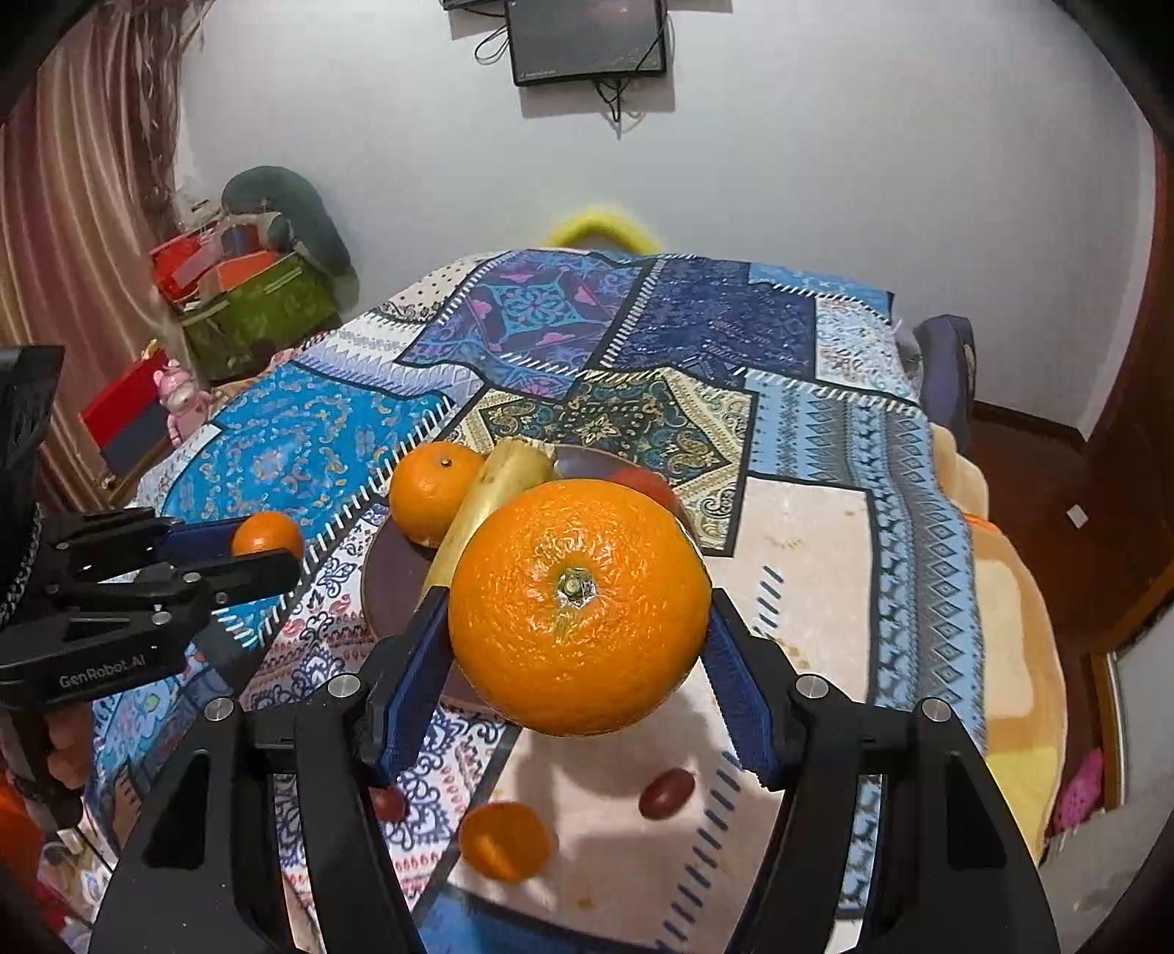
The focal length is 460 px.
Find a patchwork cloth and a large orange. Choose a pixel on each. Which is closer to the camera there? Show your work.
Patchwork cloth: pixel (760, 385), depth: about 37.6 cm
Large orange: pixel (580, 588), depth: about 8.8 cm
Depths: 8.8 < 37.6
Closer to the camera: large orange
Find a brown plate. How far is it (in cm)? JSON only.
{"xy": [397, 564], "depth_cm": 25.8}
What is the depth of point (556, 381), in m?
0.409
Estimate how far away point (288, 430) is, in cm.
35.0
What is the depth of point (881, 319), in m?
0.407
